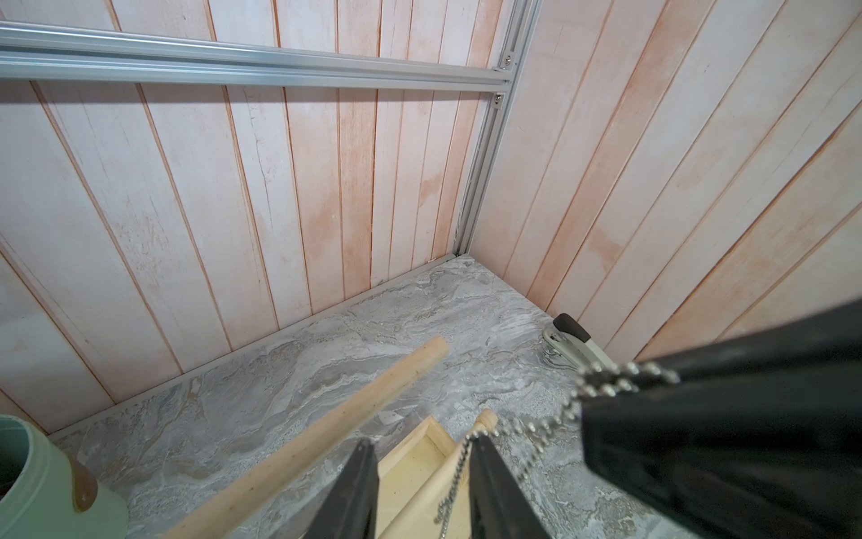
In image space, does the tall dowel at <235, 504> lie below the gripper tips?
Yes.

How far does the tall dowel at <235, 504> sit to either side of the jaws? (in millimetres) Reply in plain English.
The left/right displacement of the tall dowel at <235, 504> relative to the tool tip is 92 mm left.

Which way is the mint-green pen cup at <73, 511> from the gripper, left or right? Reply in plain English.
Relative to my fingers, the mint-green pen cup at <73, 511> is on my left.

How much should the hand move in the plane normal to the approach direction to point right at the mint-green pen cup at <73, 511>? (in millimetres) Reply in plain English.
In the gripper frame, pointing the fingers straight at the mint-green pen cup at <73, 511> calls for a shift of 290 mm left and 187 mm down.

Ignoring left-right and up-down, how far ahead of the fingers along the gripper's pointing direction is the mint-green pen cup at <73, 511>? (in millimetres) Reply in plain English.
For the fingertips to be even with the mint-green pen cup at <73, 511>, the arm must advance 77 mm.

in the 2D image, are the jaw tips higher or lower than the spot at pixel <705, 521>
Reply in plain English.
In the 2D image, the jaw tips appear higher than the spot at pixel <705, 521>.

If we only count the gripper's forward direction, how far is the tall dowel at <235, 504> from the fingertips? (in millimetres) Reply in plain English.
For the fingertips to be even with the tall dowel at <235, 504>, the arm must advance 22 mm.

